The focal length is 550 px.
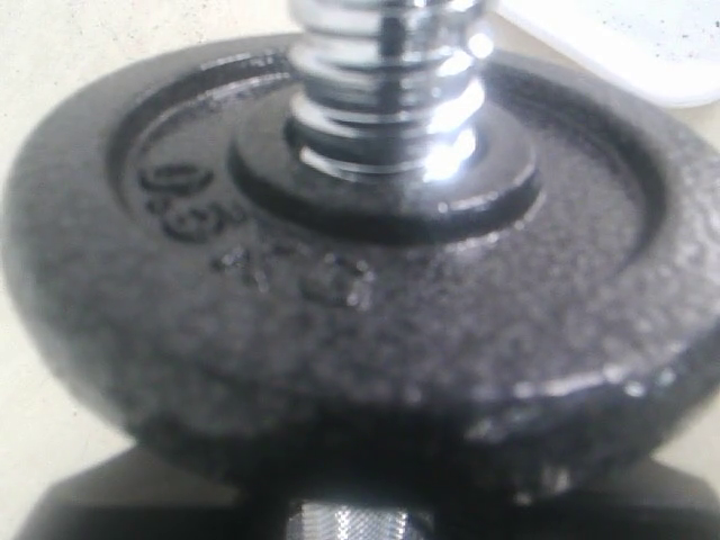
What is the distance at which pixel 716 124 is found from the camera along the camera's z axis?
0.23m

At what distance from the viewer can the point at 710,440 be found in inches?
8.46

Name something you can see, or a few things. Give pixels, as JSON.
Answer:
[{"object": "spiral thread", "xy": [393, 79]}, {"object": "knurled grip", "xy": [350, 524]}, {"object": "mounted disc", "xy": [371, 294]}]

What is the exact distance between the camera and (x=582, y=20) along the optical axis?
0.25 m

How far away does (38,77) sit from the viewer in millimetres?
303

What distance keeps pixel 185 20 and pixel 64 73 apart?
7.2cm

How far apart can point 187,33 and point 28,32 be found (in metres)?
0.10

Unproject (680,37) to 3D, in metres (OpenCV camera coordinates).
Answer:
(0.140, -0.090, 0.243)

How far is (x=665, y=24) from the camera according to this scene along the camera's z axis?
24.4cm

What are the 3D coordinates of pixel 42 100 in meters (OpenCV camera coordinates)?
(-0.169, -0.077, 0.300)

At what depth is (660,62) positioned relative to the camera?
243mm

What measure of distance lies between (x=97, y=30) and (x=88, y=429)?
205mm

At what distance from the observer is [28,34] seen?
30.8cm

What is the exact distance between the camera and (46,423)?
27.1 cm

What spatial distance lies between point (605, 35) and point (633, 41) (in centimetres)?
1.2
